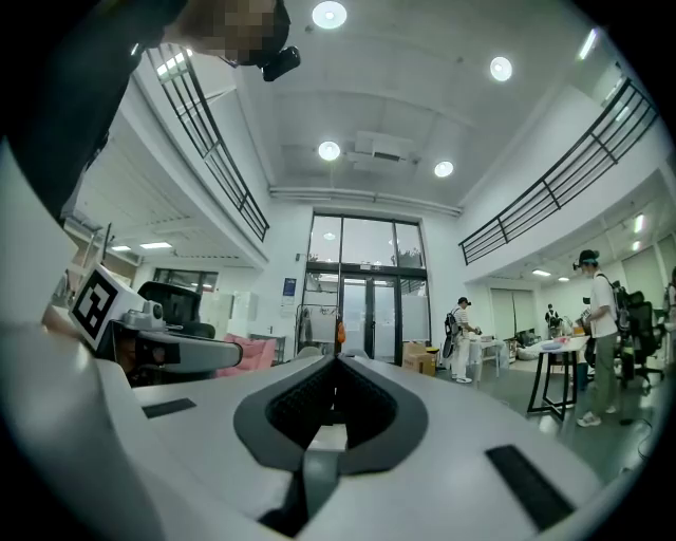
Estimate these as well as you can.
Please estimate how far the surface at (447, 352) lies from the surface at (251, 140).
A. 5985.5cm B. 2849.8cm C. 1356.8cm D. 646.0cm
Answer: D.
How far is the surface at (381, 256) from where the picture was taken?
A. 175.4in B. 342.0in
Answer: A.
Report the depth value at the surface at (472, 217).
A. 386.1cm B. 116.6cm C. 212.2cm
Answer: A.
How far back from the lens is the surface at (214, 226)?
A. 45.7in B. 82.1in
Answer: B.
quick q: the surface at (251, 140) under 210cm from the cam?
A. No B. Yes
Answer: A.
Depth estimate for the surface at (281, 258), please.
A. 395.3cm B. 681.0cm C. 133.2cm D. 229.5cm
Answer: A.
